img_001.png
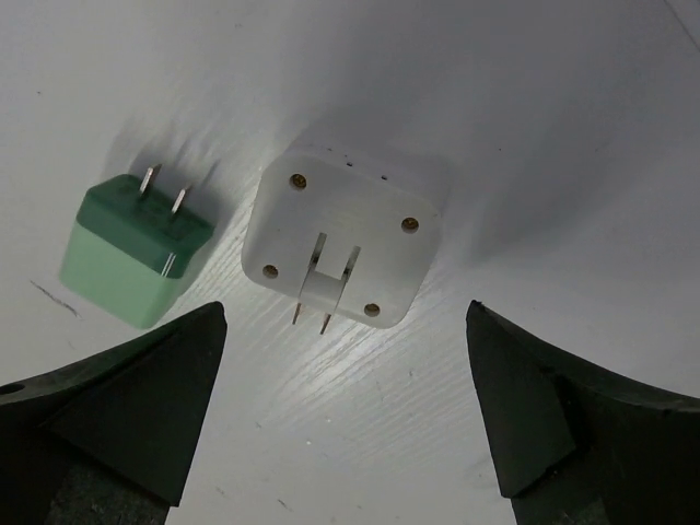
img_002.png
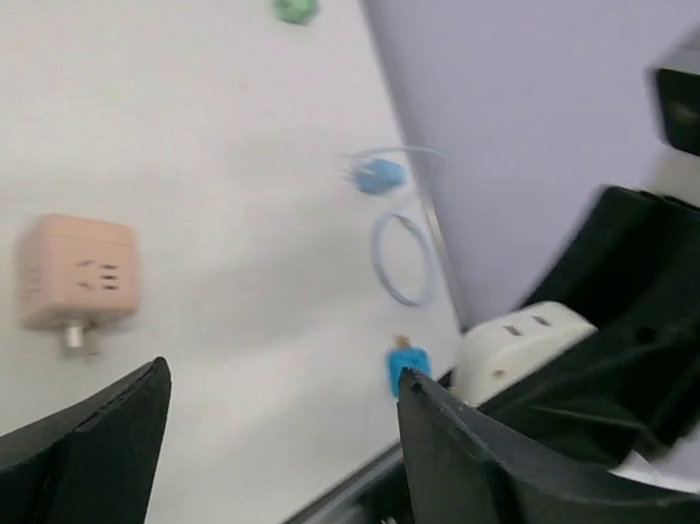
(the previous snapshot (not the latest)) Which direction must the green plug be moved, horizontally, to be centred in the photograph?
right

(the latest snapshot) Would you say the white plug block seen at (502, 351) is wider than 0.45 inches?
yep

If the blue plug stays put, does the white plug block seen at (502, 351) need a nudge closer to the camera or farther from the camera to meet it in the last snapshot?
farther

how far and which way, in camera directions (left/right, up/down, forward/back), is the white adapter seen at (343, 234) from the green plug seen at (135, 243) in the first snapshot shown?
2.8 inches right, 0.1 inches up and 0.0 inches forward

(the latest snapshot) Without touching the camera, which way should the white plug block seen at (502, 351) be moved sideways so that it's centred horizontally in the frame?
left

